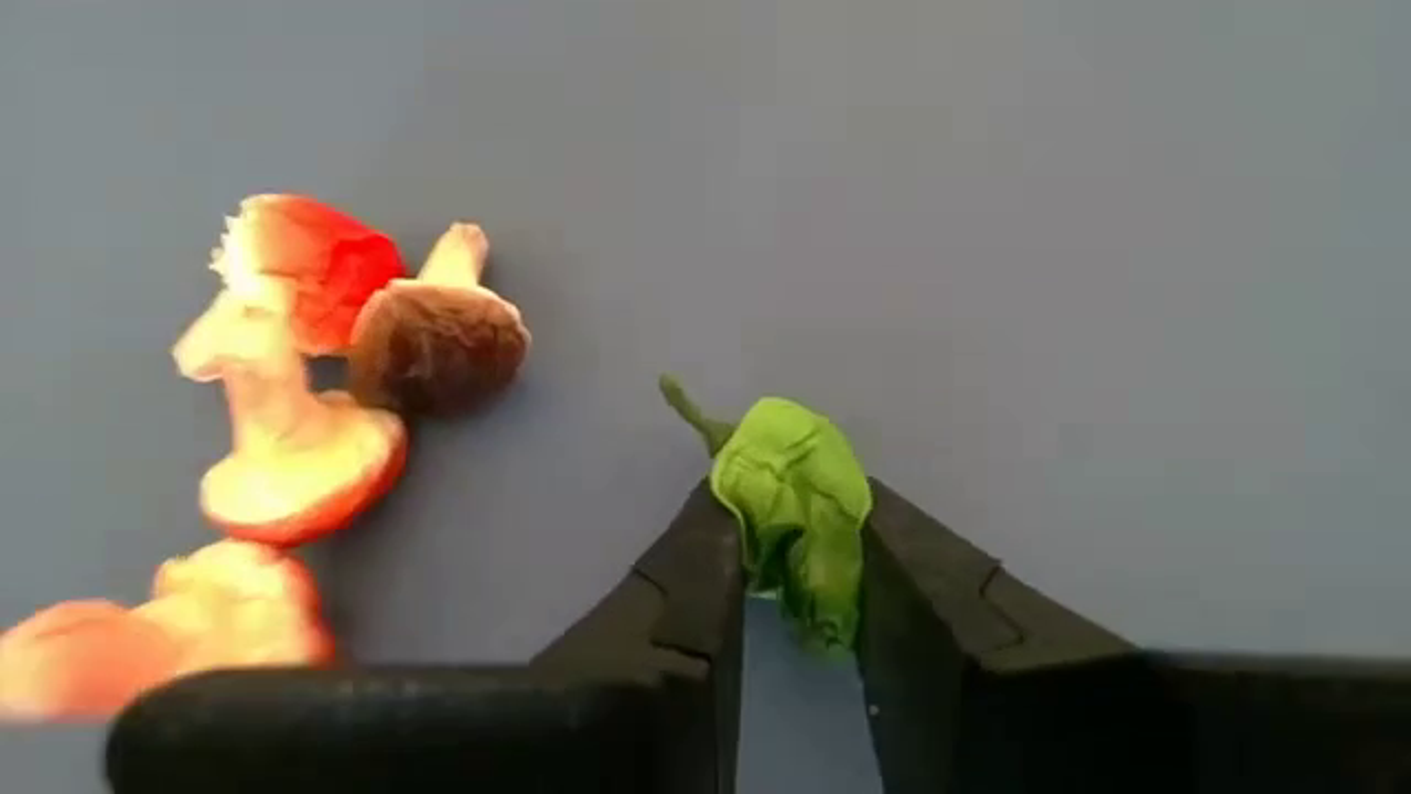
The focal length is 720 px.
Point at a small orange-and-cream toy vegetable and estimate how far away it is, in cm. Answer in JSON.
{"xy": [316, 459], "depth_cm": 10.1}
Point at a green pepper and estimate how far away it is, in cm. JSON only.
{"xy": [790, 486], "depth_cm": 9.5}
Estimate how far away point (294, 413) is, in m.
0.101
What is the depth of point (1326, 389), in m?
0.118
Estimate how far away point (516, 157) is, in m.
0.137
